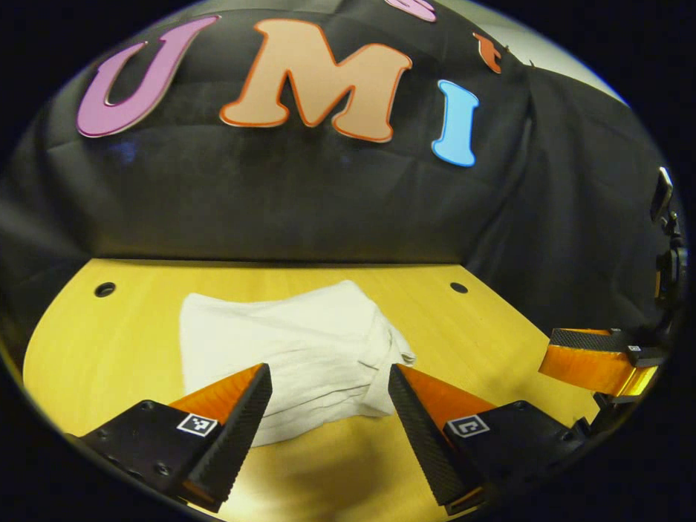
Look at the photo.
(1) How far does the surface at (319, 399) lie from the point of view of this shot? Report lengths in centimeters. Roughly is fine. Tell me briefly.
Solution: 20cm from the camera.
(2) Which lies at a shorter distance from the camera: the surface at (367, 286) or the surface at (275, 377)? Tell me briefly.
Solution: The surface at (275, 377) is nearer the lens.
(3) Tell me the distance from the camera to the surface at (168, 296). Report lengths in centimeters. Roughly is fine. Tell me briefly.
Solution: The surface at (168, 296) sits about 30cm away.
(4) How long would a straight line from the surface at (225, 295) to the surface at (350, 301) be? Report lengths in centimeters. Roughly is fine. Tell me briefly.
Solution: Roughly 20cm in a straight line.
(5) Is distance camera to the surface at (350, 301) smaller than 70cm?
Solution: Yes
(6) If I'm looking through this camera, how far away is the surface at (225, 295)? Report lengths in centimeters. Roughly is fine. Tell me briefly.
Solution: Maybe 34cm.
